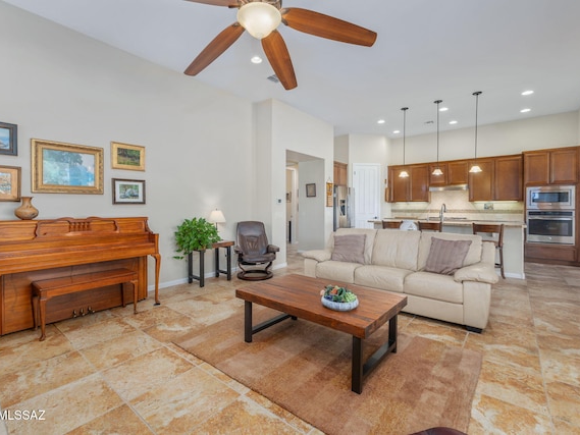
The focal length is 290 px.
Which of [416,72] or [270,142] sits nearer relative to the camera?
[416,72]

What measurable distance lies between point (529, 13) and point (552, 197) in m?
4.40

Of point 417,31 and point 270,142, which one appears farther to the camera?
point 270,142

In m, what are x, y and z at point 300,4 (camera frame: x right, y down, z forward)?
(0.10, -2.10, 2.83)

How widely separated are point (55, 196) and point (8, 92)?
1095 millimetres

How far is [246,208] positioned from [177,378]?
3.61 m

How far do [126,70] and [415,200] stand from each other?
273 inches

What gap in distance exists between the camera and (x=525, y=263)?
6.21 m

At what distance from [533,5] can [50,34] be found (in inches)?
197

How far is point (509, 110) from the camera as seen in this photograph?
5.96 metres

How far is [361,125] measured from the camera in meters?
6.99

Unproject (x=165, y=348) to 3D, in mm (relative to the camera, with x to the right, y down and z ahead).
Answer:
(-1075, 1132, 2438)

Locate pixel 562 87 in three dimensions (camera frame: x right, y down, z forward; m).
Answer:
(4.46, -2.14, 4.83)

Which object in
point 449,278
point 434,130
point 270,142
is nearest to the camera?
point 449,278

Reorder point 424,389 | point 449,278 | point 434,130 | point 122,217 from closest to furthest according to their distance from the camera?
point 424,389 < point 449,278 < point 122,217 < point 434,130

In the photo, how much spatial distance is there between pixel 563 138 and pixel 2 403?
9184 mm

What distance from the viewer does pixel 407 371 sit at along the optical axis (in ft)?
7.08

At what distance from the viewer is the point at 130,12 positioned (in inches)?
114

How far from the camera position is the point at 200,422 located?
162 centimetres

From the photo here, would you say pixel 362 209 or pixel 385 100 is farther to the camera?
pixel 362 209

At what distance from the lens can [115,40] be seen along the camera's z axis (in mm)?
3400

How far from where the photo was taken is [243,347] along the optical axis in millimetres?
2460

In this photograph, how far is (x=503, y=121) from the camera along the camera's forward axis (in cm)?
677
